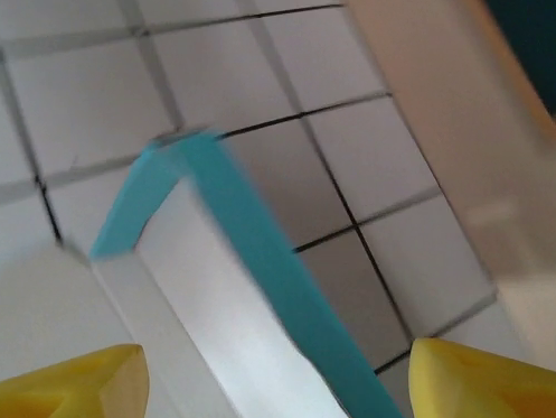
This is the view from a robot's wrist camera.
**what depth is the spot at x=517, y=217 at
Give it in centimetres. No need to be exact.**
About 34cm

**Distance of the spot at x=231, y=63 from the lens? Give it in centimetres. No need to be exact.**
About 35cm

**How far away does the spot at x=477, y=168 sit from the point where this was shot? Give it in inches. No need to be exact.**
About 14in

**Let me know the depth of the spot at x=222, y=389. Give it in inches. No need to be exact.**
About 11in

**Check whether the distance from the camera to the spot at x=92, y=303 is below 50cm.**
Yep

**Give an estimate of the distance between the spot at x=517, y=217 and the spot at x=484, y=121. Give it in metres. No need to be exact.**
About 0.08m

